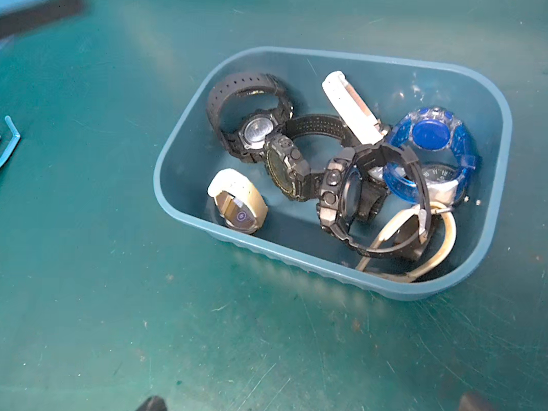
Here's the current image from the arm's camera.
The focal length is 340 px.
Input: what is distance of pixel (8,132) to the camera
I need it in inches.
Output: 19.2 inches
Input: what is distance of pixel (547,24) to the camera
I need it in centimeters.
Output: 33.1 centimeters
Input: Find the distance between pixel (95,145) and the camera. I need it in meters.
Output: 0.427 meters
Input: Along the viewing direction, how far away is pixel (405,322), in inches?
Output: 9.3 inches
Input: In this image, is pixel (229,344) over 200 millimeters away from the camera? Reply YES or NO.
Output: YES
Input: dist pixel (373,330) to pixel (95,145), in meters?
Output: 0.367 meters
